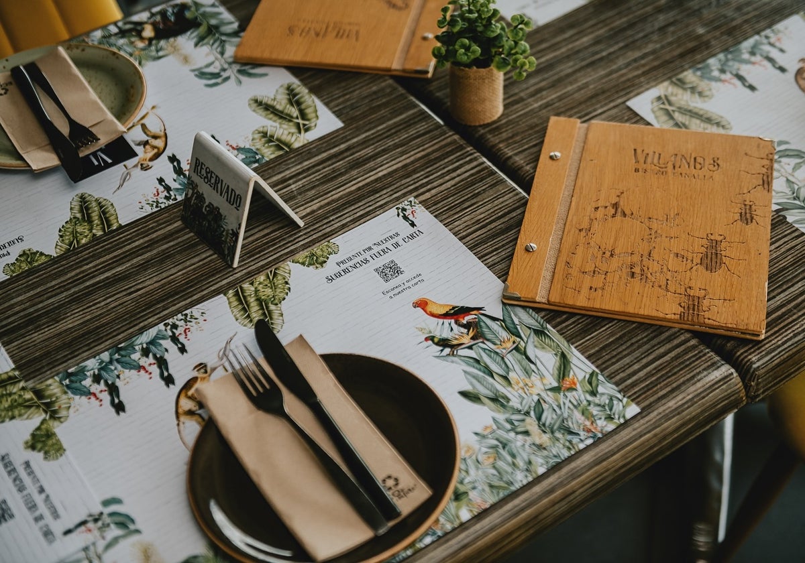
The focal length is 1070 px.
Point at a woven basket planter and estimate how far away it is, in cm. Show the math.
Location: (475, 95)
Opposite edges: (468, 68), (483, 123)
Apparent size = sqrt((483 - 468)^2 + (123 - 68)^2) = 57 px
Actual size: about 5.8 cm
Depth = focal length * actual size / apparent size = 1070 * 5.8 / 57 = 108.9 cm
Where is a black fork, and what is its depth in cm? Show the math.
Location: (275, 405)
Opposite edges: (230, 350), (385, 531)
Apparent size = sqrt((385 - 230)^2 + (531 - 350)^2) = 238 px
Actual size: about 20.0 cm
Depth = focal length * actual size / apparent size = 1070 * 20.0 / 238 = 89.9 cm
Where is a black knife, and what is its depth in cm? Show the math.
Location: (323, 417)
Opposite edges: (254, 323), (394, 516)
Apparent size = sqrt((394 - 254)^2 + (516 - 323)^2) = 238 px
Actual size: about 20.1 cm
Depth = focal length * actual size / apparent size = 1070 * 20.1 / 238 = 90.4 cm
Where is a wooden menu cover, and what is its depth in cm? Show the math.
Location: (648, 226)
Opposite edges: (524, 216), (769, 236)
Apparent size = sqrt((769 - 524)^2 + (236 - 216)^2) = 246 px
Actual size: about 22.9 cm
Depth = focal length * actual size / apparent size = 1070 * 22.9 / 246 = 99.6 cm
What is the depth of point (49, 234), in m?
1.066
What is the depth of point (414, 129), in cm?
113.0
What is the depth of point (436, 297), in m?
0.981
